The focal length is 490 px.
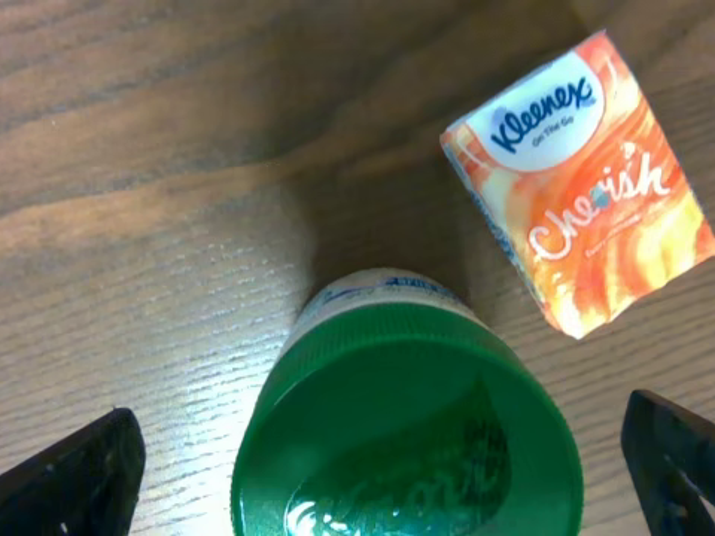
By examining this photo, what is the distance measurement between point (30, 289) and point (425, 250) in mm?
138

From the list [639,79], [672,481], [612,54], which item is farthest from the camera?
[639,79]

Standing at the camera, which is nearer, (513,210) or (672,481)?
(672,481)

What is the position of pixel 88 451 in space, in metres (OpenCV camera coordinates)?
(-0.044, 0.030, 0.080)

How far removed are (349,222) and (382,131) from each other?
0.032m

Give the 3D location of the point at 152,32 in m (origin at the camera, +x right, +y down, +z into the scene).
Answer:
(-0.067, -0.077, 0.159)

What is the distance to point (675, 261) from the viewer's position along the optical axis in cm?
13.6

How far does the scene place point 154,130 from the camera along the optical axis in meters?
0.163

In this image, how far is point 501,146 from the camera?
0.438 ft

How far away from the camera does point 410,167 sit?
0.164 m

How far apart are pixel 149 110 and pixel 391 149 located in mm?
82

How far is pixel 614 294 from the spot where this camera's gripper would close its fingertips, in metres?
0.089

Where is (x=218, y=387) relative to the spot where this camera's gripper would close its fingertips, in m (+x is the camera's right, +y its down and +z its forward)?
(-0.052, 0.008, 0.079)

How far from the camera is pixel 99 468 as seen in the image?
0.273 ft

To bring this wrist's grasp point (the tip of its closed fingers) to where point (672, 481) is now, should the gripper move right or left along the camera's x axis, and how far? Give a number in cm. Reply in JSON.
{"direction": "right", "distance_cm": 5.1}

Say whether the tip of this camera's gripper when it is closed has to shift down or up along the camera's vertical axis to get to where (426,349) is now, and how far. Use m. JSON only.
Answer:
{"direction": "up", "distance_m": 0.020}

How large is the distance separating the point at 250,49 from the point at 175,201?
5.7 centimetres

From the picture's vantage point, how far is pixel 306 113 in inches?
6.37

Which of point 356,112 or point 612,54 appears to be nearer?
point 612,54

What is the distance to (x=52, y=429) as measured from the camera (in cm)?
17.7

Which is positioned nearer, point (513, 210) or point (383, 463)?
point (383, 463)

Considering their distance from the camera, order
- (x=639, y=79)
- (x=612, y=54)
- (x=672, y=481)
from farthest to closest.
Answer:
(x=639, y=79), (x=612, y=54), (x=672, y=481)

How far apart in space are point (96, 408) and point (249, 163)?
0.342ft

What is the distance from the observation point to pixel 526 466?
0.297ft

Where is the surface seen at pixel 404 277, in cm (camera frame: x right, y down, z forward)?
(1.5, 0.3, 15.0)

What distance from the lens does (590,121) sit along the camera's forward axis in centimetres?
13.0

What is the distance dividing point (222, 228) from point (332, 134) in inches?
1.94
